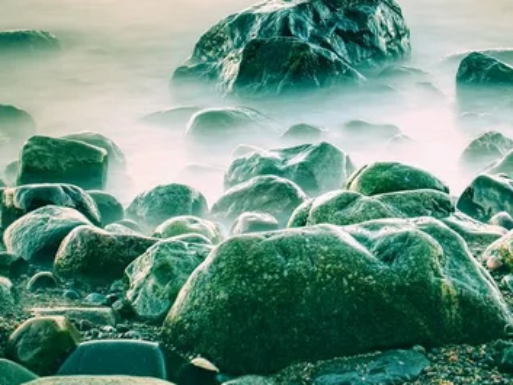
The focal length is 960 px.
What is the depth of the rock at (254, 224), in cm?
621.5
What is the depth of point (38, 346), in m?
4.03
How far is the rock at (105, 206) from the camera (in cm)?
703.1
